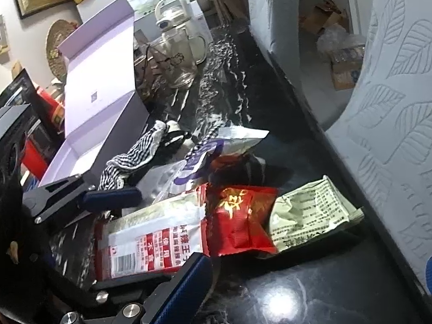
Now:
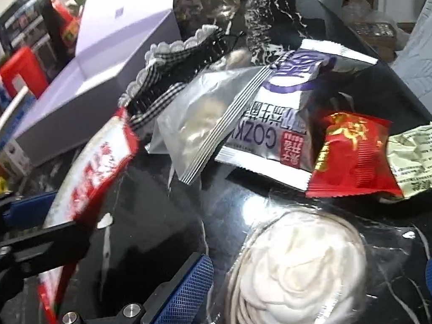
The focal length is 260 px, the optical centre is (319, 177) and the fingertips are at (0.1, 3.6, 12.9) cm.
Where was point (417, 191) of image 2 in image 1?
[289, 247]
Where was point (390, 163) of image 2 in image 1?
[271, 223]
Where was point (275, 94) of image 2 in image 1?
[177, 187]
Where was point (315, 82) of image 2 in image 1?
[205, 169]
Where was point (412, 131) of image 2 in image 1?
[296, 190]
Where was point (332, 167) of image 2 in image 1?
[215, 233]
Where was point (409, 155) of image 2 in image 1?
[285, 215]
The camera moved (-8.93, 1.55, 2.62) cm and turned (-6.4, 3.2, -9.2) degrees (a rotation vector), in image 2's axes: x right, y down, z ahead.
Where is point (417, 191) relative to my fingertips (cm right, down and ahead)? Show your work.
In image 1: (289, 247)
Lens distortion: small
Corrected for the turn = (289, 247) rotated by (6.4, -3.2, 9.2) degrees = (267, 211)
Parallax in x = 267 - 417 = -150 px
Pixels from centre = 267 - 319 = -52 px
Depth = (focal length * move right - pixels from centre * move ahead) / parallax = (260 * (-8.93) - (-52) * 2.62) / (-150) = (-2321.8 - (-136.24)) / (-150) = -2185.56 / (-150) = 14.6 cm
Right of the camera: about 5.8 cm
Down from the camera: about 0.8 cm
From the fingertips = (right, down, depth) - fingertips = (5.8, 0.8, 14.6) - (0.1, 3.6, 12.9) = (5.7, -2.8, 1.7) cm
Between the fingers? no
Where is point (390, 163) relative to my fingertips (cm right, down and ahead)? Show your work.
In image 1: (271, 223)
Lens distortion: small
Corrected for the turn = (271, 223) rotated by (6.4, -3.2, 9.2) degrees = (252, 185)
Parallax in x = 252 - 390 = -138 px
Pixels from centre = 252 - 319 = -67 px
Depth = (focal length * move right - pixels from centre * move ahead) / parallax = (260 * (-8.93) - (-67) * 2.62) / (-138) = (-2321.8 - (-175.54)) / (-138) = -2146.26 / (-138) = 15.6 cm
Right of the camera: about 4.4 cm
Down from the camera: about -0.9 cm
From the fingertips = (right, down, depth) - fingertips = (4.4, -0.9, 15.6) - (0.1, 3.6, 12.9) = (4.3, -4.5, 2.7) cm
Between the fingers? no
